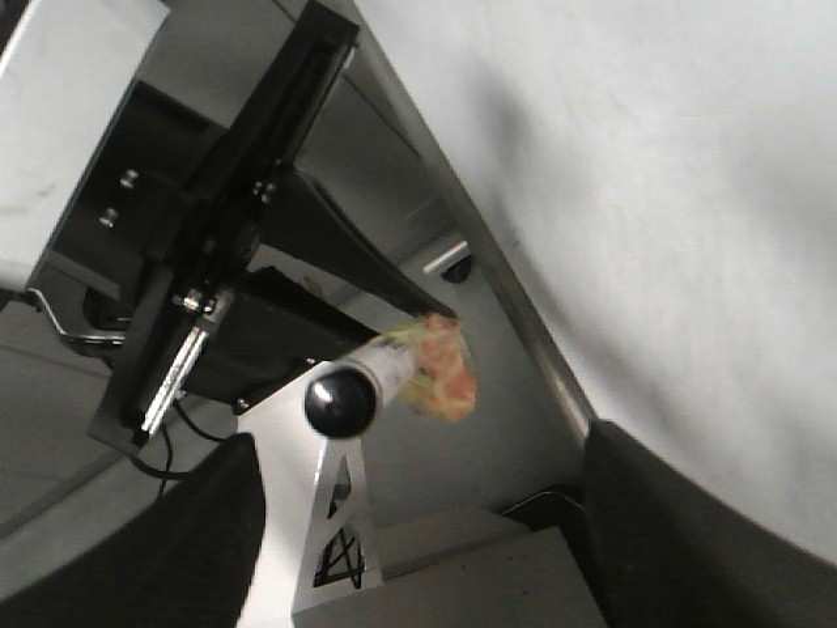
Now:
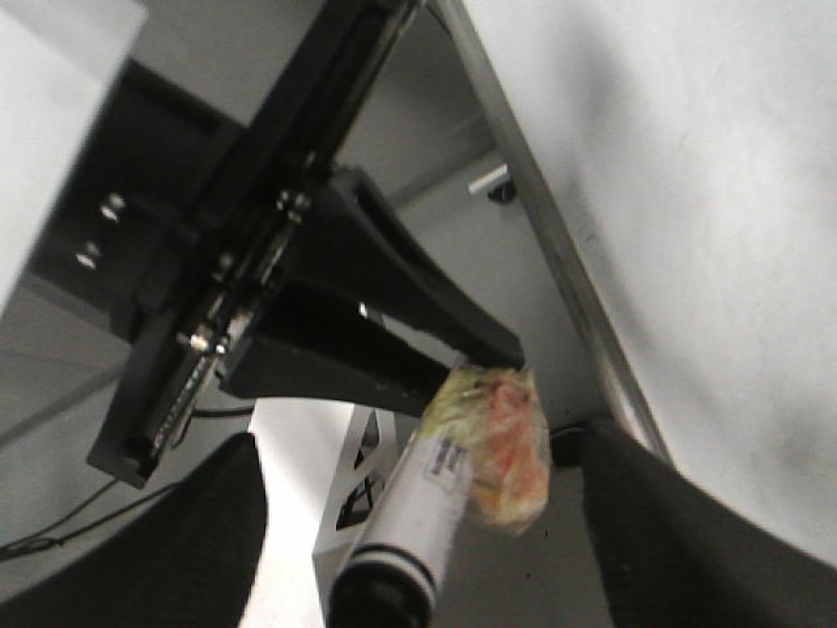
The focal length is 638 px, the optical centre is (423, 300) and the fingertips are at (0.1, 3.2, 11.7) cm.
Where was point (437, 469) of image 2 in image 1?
[383, 346]
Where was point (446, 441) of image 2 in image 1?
[390, 338]
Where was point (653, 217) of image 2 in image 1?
[557, 212]
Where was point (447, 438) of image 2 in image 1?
[391, 337]
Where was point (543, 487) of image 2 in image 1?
[471, 389]
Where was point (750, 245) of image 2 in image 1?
[624, 213]
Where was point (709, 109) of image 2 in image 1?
[582, 115]
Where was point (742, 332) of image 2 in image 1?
[628, 285]
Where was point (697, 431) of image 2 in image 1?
[611, 382]
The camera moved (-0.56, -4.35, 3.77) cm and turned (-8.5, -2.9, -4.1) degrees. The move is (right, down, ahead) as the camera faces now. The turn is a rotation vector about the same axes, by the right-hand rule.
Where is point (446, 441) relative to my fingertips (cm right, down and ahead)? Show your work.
In image 1: (390, 338)
Lens distortion: small
Corrected for the turn = (390, 338) rotated by (8.5, 2.9, 4.1) degrees = (423, 242)
Shift in y = 242 - 441 = -199 px
Pixels from centre = 242 - 300 = -58 px
Depth = (focal length × move down - pixels from centre × move ahead) / shift = (638 × (-4.35) - (-58) × 3.77) / (-199) = (-2775.3 - (-218.66)) / (-199) = -2556.64 / (-199) = 12.8 cm
Right of the camera = (x - centre x) × depth / focal length = (446 - 423) × 12.8 / 638 = 0.5 cm
Down from the camera = (y - centre y) × depth / focal length = (441 - 300) × 12.8 / 638 = 2.8 cm
From the fingertips = (right, down, depth) - fingertips = (0.5, 2.8, 12.8) - (0.1, 3.2, 11.7) = (0.4, -0.4, 1.1) cm
Between the fingers? maybe
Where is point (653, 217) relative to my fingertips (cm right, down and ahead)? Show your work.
In image 1: (557, 212)
Lens distortion: small
Corrected for the turn = (557, 212) rotated by (8.5, 2.9, 4.1) degrees = (606, 123)
Shift in y = 123 - 217 = -94 px
Pixels from centre = 123 - 300 = -177 px
Depth = (focal length × move down - pixels from centre × move ahead) / shift = (638 × (-4.35) - (-177) × 3.77) / (-94) = (-2775.3 - (-667.29)) / (-94) = -2108.01 / (-94) = 22.4 cm
Right of the camera = (x - centre x) × depth / focal length = (653 - 423) × 22.4 / 638 = 8.1 cm
Down from the camera = (y - centre y) × depth / focal length = (217 - 300) × 22.4 / 638 = -2.9 cm
From the fingertips = (right, down, depth) - fingertips = (8.1, -2.9, 22.4) - (0.1, 3.2, 11.7) = (8.0, -6.1, 10.7) cm
Between the fingers? no
